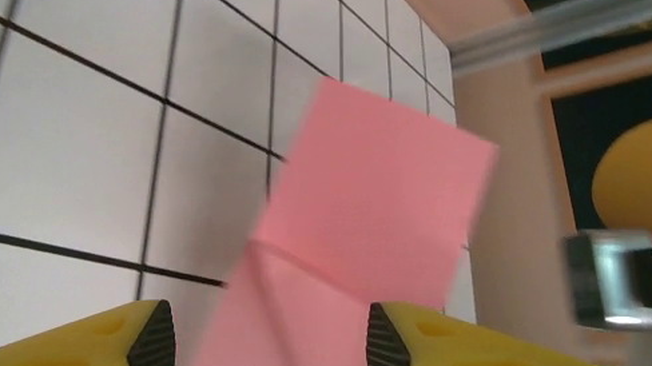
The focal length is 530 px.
Relative to the gripper, how far over to the left or right is the pink paper sheet at x=365, y=223? No need to be exact.

right by 46 millimeters

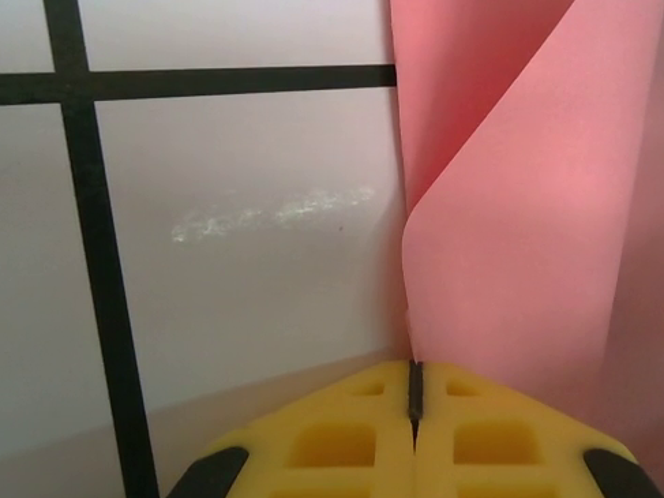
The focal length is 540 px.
Relative to the gripper, how far over to the left or right is the pink paper sheet at x=561, y=250? No need to be exact.

right by 29 millimeters

